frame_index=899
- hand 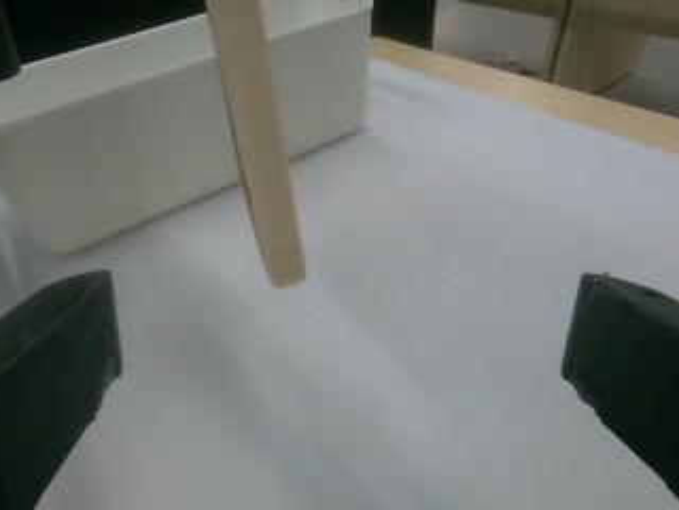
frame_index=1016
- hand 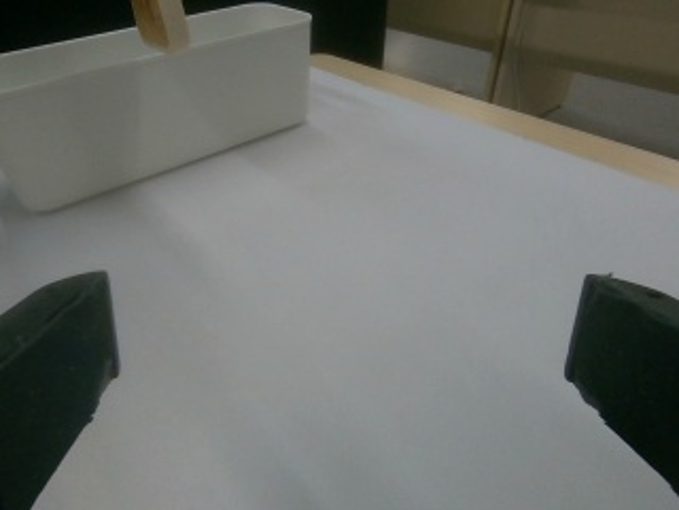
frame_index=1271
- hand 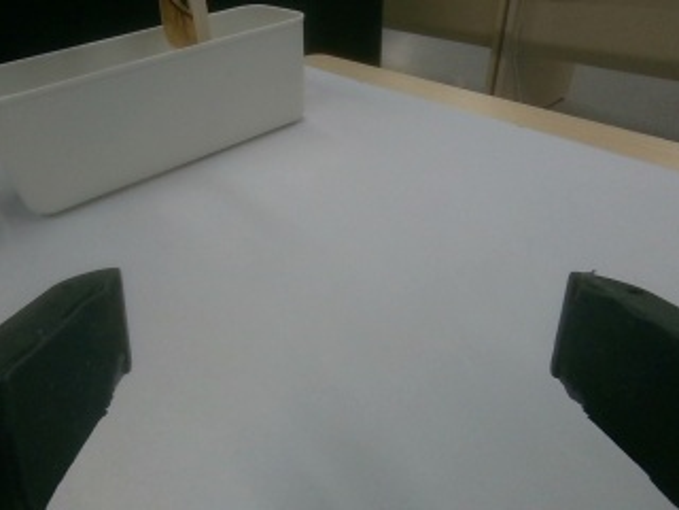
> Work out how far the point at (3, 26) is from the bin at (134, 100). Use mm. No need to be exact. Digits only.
353
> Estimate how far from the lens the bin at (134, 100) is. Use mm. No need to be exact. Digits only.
334
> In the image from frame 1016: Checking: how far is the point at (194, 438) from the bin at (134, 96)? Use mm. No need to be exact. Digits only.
250
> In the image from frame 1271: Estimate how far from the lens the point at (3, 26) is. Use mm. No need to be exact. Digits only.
520
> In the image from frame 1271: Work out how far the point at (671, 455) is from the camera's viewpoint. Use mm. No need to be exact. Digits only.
74
